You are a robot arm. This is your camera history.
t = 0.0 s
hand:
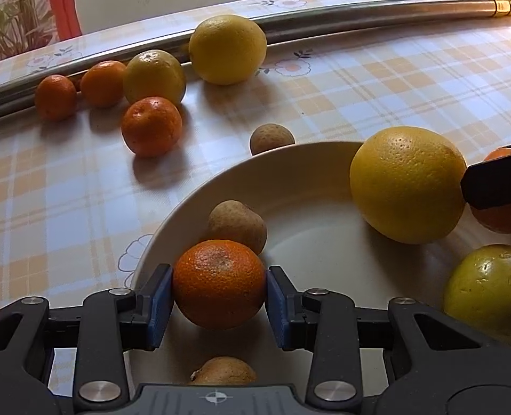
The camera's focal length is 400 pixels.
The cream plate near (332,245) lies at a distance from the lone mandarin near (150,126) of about 12.7 cm.
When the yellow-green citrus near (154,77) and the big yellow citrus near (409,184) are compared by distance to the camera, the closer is the big yellow citrus.
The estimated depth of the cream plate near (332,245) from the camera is 20.0 cm.
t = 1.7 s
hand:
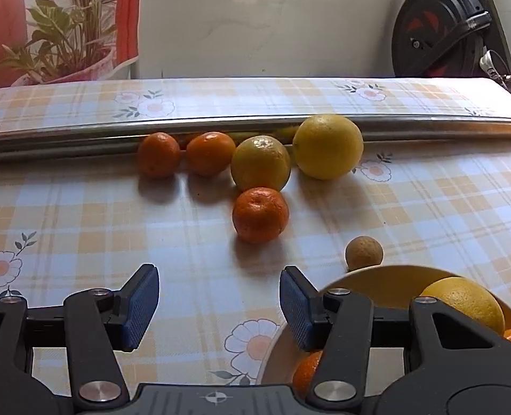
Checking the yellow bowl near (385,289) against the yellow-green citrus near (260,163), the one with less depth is the yellow bowl.
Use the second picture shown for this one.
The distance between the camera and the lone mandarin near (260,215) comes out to 26.4 cm.
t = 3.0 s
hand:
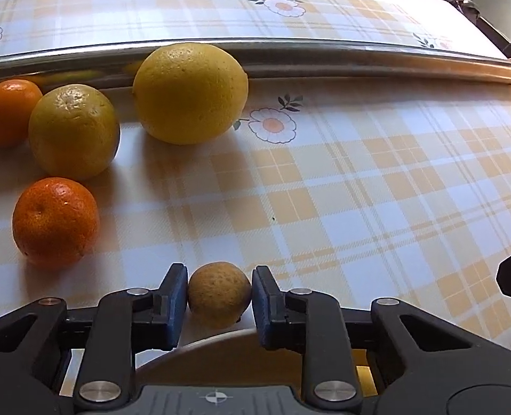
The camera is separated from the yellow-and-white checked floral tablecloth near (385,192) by 23.9 cm.
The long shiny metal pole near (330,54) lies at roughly 26.7 cm from the camera.
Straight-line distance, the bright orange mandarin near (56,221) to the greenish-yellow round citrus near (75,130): 4.5 cm.
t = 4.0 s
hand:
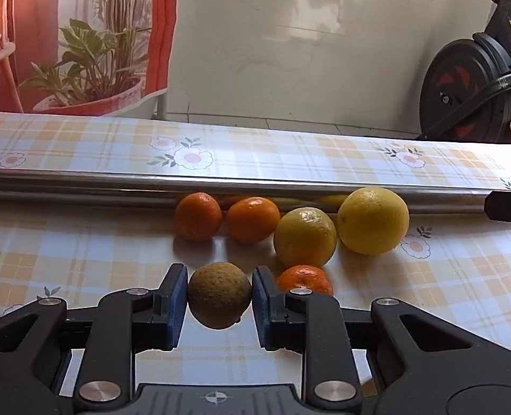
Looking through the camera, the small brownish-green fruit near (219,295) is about 13.2 cm away.
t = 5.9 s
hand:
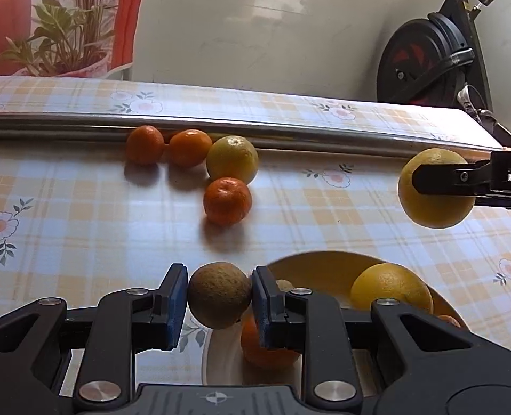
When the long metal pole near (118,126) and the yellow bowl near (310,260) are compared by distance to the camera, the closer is the yellow bowl.
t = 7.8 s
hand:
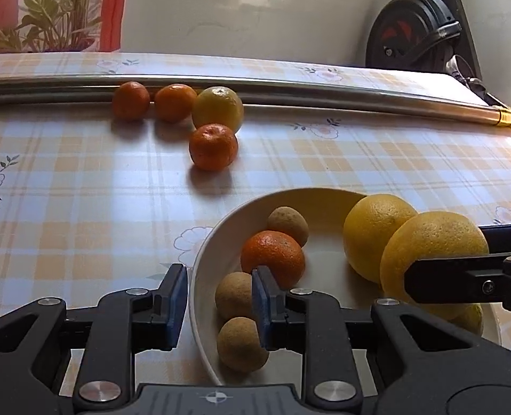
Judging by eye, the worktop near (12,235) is 22.8 cm from the camera.
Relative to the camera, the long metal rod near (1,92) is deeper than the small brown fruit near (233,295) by 11.3 cm.
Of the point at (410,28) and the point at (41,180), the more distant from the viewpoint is the point at (410,28).
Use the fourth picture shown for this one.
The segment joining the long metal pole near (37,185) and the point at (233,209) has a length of 15.8 cm.
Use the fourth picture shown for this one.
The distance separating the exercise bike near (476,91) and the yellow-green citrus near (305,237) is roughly 118.2 cm.
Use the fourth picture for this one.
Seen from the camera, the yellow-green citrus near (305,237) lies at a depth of 27.9 cm.
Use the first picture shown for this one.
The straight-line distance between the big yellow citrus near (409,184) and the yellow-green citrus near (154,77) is 18.3 cm.
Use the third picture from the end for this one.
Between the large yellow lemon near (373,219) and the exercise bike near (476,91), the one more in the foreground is the large yellow lemon.
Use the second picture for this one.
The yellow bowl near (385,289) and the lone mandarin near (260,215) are 9.6 cm apart.
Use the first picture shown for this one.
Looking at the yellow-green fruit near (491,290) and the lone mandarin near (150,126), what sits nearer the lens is the yellow-green fruit.
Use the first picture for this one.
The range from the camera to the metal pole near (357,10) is 35.7 cm.
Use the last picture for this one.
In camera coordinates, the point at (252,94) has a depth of 40.4 cm.
